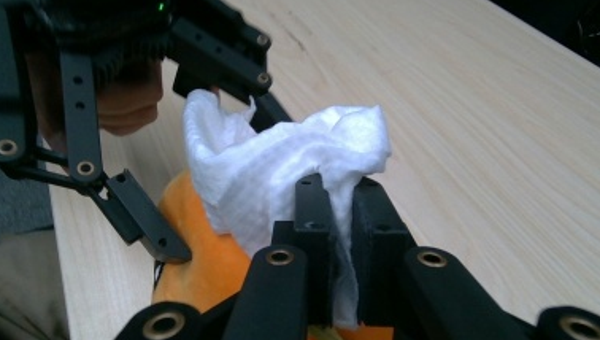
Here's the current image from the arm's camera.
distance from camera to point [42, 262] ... 28.5 centimetres
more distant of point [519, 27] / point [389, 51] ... Point [519, 27]
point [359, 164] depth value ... 10.2 centimetres
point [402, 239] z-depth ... 7.4 centimetres
